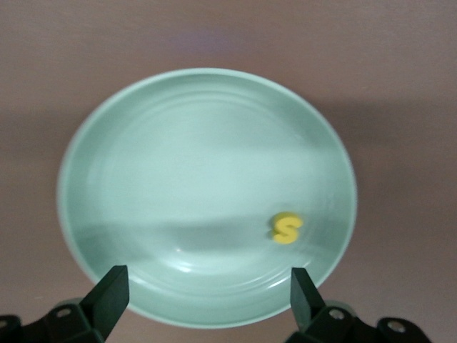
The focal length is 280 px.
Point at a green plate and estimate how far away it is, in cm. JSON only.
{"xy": [180, 171], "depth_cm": 19.6}
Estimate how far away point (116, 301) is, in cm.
13.4
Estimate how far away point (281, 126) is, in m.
0.183
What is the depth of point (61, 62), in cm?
17.2
